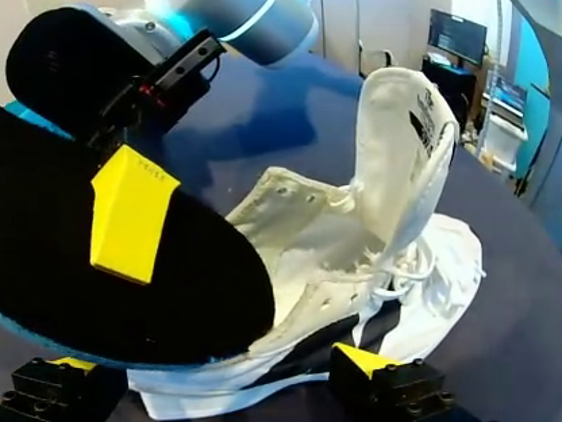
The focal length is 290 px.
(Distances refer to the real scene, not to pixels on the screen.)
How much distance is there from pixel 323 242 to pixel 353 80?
0.582 meters

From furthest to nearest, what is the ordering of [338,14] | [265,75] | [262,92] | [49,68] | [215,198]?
[338,14] → [265,75] → [262,92] → [215,198] → [49,68]

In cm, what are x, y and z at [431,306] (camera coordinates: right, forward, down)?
(9.6, 15.4, 5.5)

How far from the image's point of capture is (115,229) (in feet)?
0.228

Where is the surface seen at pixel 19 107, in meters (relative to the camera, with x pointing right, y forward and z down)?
(-0.566, 0.411, -0.262)

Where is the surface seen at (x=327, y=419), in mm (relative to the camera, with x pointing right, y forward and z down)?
(37, 150, 134)

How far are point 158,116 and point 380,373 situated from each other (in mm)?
144

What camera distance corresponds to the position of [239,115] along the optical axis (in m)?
0.471

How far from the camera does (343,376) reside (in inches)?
3.90

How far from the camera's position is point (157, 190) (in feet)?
0.277

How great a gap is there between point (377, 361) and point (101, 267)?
0.323ft

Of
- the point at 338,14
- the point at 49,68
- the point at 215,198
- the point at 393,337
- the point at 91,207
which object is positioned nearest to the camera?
the point at 91,207

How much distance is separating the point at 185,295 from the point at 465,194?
368 millimetres

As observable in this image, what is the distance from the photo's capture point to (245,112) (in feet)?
1.572

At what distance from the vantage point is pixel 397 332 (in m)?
0.148

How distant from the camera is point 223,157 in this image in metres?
0.372

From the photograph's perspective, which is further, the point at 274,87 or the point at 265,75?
the point at 265,75

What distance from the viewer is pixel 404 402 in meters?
0.063

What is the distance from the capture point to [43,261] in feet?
0.168

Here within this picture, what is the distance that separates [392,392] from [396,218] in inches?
3.36

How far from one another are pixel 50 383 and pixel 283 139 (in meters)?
0.389

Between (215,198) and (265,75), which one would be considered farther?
(265,75)

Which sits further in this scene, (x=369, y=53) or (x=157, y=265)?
(x=369, y=53)
